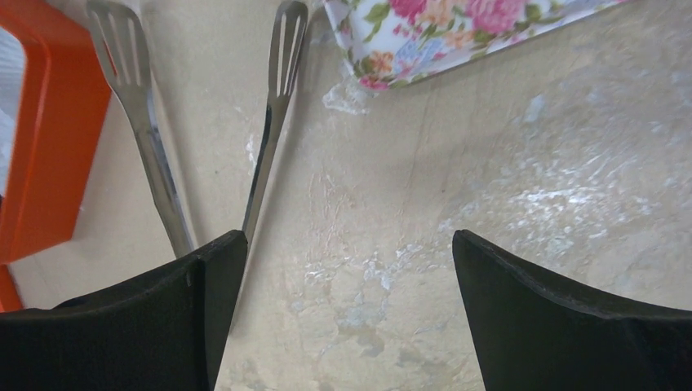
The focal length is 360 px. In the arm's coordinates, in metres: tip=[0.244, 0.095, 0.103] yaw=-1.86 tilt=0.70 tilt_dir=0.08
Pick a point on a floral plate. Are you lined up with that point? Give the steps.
Floral plate: pixel (405, 38)
Going straight down, the gripper lands at: (392, 189)
Offset right in the picture ≈ 0.007 m
Offset up in the picture ≈ 0.093 m
Picture right, in the arm's axes = (cos(yaw), sin(yaw)) = (cos(-1.86), sin(-1.86)) = (-0.285, -0.958)
Picture up, in the arm's axes = (-sin(yaw), cos(yaw)) = (0.958, -0.285)
Move = offset right · picture right + offset up · picture up = 0.007 · (-0.285, -0.958) + 0.093 · (0.958, -0.285) = (0.087, -0.033) m
Target = tip + move = (0.244, 0.095) + (0.087, -0.033) = (0.331, 0.062) m
Distance to move = √(0.087² + (-0.033)²) = 0.093 m
Lined up (within 0.02 m)? 0.093 ≥ 0.02, so no
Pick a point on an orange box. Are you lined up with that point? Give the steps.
Orange box: pixel (65, 91)
Going straight down, the gripper lands at: (392, 189)
Offset right in the picture ≈ -0.219 m
Offset up in the picture ≈ 0.065 m
Picture right, in the arm's axes = (cos(yaw), sin(yaw)) = (cos(-1.86), sin(-1.86)) = (-0.285, -0.958)
Picture up, in the arm's axes = (-sin(yaw), cos(yaw)) = (0.958, -0.285)
Move = offset right · picture right + offset up · picture up = -0.219 · (-0.285, -0.958) + 0.065 · (0.958, -0.285) = (0.125, 0.191) m
Target = tip + move = (0.244, 0.095) + (0.125, 0.191) = (0.369, 0.286) m
Distance to move = √(0.125² + 0.191²) = 0.228 m
Lined up (within 0.02 m)? 0.228 ≥ 0.02, so no
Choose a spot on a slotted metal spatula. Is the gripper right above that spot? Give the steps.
Slotted metal spatula: pixel (116, 30)
Going straight down, the gripper lands at: (392, 189)
Offset right in the picture ≈ -0.196 m
Offset up in the picture ≈ 0.108 m
Picture right, in the arm's axes = (cos(yaw), sin(yaw)) = (cos(-1.86), sin(-1.86)) = (-0.285, -0.958)
Picture up, in the arm's axes = (-sin(yaw), cos(yaw)) = (0.958, -0.285)
Move = offset right · picture right + offset up · picture up = -0.196 · (-0.285, -0.958) + 0.108 · (0.958, -0.285) = (0.159, 0.157) m
Target = tip + move = (0.244, 0.095) + (0.159, 0.157) = (0.403, 0.252) m
Distance to move = √(0.159² + 0.157²) = 0.223 m
Lined up (within 0.02 m)? 0.223 ≥ 0.02, so no
